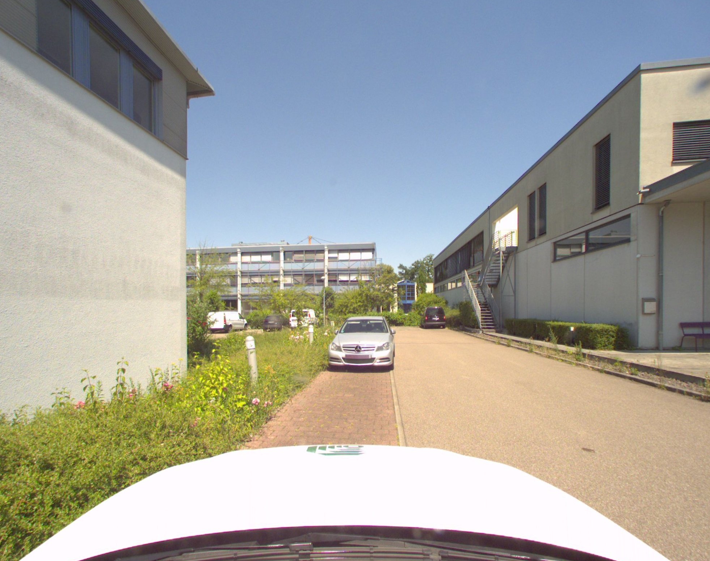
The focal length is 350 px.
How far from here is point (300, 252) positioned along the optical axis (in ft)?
154

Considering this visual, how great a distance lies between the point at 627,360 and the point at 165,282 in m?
12.5

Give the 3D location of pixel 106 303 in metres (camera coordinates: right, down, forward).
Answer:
(-5.64, 0.52, 7.55)

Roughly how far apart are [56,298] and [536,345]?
14.9m

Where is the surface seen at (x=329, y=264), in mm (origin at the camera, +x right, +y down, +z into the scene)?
(-3594, -1948, 46440)

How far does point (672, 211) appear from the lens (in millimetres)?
12307

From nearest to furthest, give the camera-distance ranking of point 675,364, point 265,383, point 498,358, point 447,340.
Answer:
1. point 265,383
2. point 675,364
3. point 498,358
4. point 447,340

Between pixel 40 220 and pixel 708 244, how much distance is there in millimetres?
18003

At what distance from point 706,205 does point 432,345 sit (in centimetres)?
1005

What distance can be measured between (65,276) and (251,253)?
4191 centimetres

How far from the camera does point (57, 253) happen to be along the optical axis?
6.49 m

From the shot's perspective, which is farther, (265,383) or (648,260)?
(648,260)

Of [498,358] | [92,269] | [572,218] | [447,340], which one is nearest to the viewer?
[92,269]

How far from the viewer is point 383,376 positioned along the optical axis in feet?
27.8

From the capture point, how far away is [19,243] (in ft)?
19.1

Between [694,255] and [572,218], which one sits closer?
[694,255]

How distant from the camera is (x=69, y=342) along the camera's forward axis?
6.58 metres

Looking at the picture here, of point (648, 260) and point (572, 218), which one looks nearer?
point (648, 260)

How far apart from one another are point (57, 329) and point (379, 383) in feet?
21.4

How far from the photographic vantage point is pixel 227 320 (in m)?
29.6

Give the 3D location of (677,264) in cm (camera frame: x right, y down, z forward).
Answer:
(1031, -45, 1219)

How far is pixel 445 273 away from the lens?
160ft

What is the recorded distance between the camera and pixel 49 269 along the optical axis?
6290 mm
